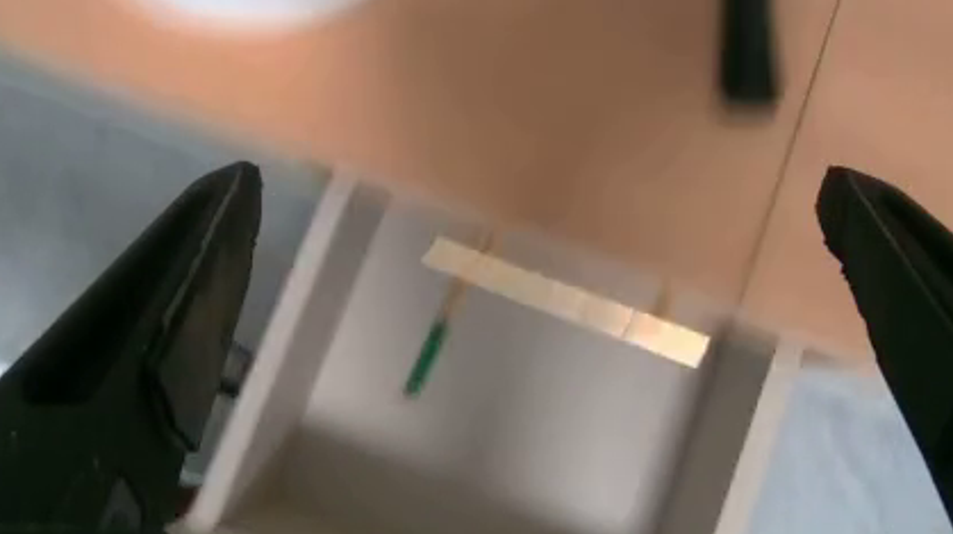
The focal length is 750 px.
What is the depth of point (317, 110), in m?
0.28
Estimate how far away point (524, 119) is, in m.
0.28
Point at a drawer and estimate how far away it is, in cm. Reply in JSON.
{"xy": [556, 478], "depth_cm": 64.8}
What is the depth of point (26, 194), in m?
1.06
